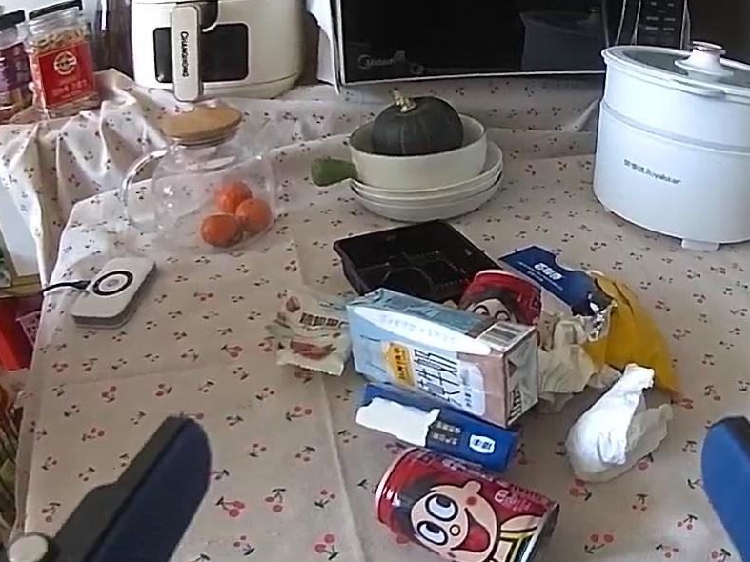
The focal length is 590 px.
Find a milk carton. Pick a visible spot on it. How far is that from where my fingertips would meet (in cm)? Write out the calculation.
Where the fingertips would meet: at (453, 412), depth ≈ 13.1 cm
Milk carton: at (446, 353), depth ≈ 31.0 cm
Forward = object depth − fingertip depth = 31.0 − 13.1 = 17.9 cm
Right of the fingertips ≈ -0.4 cm
Down from the fingertips ≈ 1.6 cm
Distance = √(forward² + right² + down²) = √(17.9² + (-0.4)² + 1.6²) = 18.0 cm
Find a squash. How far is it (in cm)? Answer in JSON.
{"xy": [417, 126], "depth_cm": 59.5}
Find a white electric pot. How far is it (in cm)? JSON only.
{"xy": [695, 136], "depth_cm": 51.9}
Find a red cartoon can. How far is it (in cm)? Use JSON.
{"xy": [470, 514], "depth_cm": 26.3}
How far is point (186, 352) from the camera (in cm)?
42.3
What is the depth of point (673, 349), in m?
0.432
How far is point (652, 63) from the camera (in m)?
0.602
